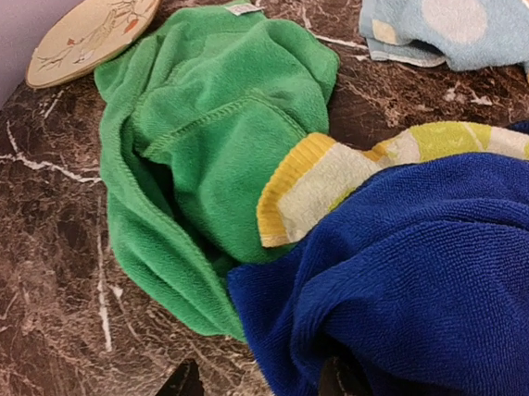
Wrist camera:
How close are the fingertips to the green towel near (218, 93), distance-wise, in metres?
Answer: 0.173 m
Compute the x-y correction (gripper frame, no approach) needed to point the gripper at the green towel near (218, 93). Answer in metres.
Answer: left by 0.029 m, up by 0.072 m
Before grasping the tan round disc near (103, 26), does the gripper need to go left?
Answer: yes
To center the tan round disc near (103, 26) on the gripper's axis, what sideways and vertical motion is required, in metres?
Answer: left by 0.193 m, up by 0.159 m
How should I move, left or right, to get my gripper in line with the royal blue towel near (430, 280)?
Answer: right
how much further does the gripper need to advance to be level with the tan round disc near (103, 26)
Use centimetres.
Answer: 31.4 cm
